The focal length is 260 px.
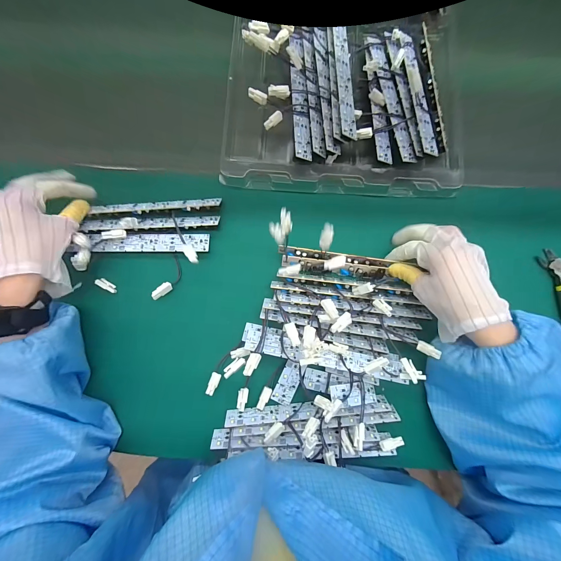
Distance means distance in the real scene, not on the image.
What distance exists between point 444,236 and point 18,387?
0.442 metres

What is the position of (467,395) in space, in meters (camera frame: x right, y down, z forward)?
(0.192, 0.118, 0.270)

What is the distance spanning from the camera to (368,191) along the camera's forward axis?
0.349 m

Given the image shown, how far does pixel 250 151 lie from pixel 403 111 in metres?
0.215

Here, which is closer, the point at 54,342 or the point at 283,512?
the point at 283,512

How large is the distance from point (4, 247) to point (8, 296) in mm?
47

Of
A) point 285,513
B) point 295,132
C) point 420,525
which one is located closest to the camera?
point 285,513

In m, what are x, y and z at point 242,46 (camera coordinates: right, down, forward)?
(-0.055, -0.342, 0.385)

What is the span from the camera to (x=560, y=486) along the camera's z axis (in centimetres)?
23.8

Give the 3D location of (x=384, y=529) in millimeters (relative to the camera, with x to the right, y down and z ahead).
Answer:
(77, 186, 197)

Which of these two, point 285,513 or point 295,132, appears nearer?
point 285,513

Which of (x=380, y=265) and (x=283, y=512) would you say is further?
(x=380, y=265)

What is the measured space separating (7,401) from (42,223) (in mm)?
177

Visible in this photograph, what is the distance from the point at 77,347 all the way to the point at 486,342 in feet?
1.421

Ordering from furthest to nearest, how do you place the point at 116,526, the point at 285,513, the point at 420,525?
the point at 116,526
the point at 420,525
the point at 285,513

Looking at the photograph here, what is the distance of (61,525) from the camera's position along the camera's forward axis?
23.7 centimetres

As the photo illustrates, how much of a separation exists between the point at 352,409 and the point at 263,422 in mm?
104

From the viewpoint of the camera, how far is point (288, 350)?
307 mm

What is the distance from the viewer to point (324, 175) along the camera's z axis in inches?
13.40

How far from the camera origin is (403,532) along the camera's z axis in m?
0.201

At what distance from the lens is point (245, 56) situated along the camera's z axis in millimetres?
387

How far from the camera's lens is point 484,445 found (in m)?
0.272

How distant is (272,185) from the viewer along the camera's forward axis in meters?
0.358
